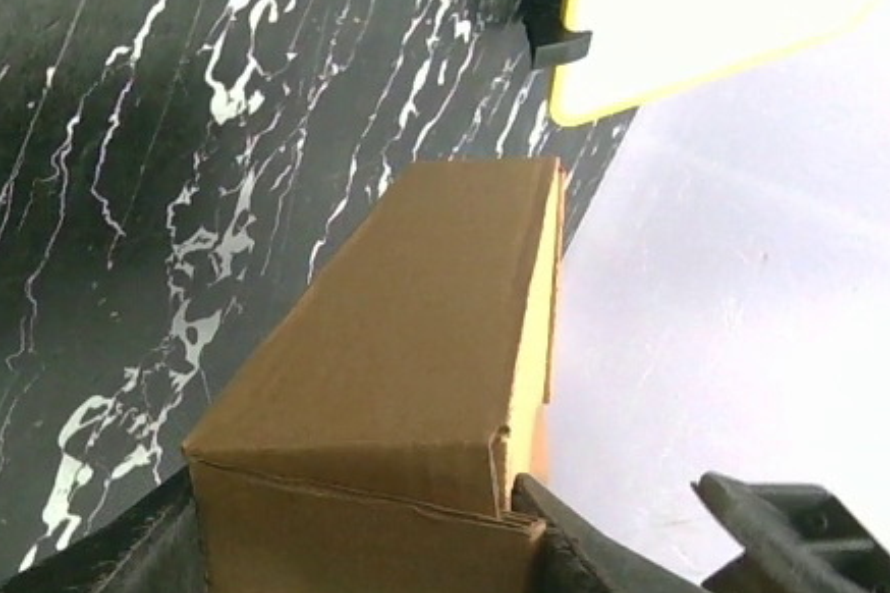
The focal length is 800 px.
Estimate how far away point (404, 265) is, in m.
0.17
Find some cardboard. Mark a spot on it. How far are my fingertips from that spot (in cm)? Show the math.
Where the fingertips would meet: at (360, 482), depth ~ 14.9 cm
Cardboard: at (365, 447), depth ~ 11.4 cm
Forward = object depth - fingertip depth = 11.4 - 14.9 = -3.5 cm
Right of the fingertips ~ 0.1 cm
Down from the fingertips ~ -0.9 cm
Total distance = sqrt(forward**2 + right**2 + down**2) = sqrt((-3.5)**2 + 0.1**2 + (-0.9)**2) = 3.6 cm
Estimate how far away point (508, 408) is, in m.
0.12
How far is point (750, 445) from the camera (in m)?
0.71
